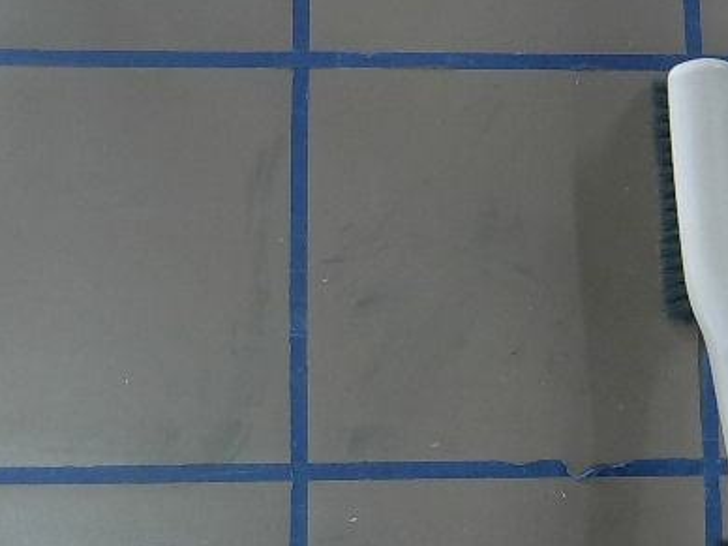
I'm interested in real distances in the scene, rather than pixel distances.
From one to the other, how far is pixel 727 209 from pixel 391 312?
193 mm

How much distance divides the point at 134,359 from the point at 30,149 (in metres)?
0.136

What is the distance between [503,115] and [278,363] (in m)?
0.197

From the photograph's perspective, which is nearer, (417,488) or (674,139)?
(674,139)

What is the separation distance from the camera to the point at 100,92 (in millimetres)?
506

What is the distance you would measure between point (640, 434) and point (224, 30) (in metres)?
0.340

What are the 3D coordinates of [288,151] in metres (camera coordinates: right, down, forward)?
(-0.044, -0.072, 0.507)

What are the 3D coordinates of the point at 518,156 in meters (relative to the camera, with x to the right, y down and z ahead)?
(0.092, -0.069, 0.510)

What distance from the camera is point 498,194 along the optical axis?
1.670ft

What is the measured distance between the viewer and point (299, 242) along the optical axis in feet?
1.658

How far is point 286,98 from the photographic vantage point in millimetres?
509

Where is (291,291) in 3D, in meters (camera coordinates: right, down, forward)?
(-0.042, 0.011, 0.504)

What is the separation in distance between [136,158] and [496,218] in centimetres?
21.3

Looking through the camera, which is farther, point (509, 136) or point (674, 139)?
point (509, 136)

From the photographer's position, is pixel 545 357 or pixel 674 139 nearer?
pixel 674 139

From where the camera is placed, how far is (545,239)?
509 millimetres

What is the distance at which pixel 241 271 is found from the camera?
50.4 cm

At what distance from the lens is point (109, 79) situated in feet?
1.662

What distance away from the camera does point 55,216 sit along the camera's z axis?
19.77 inches

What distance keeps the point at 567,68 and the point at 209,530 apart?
33.9cm

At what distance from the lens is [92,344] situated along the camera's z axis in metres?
0.499
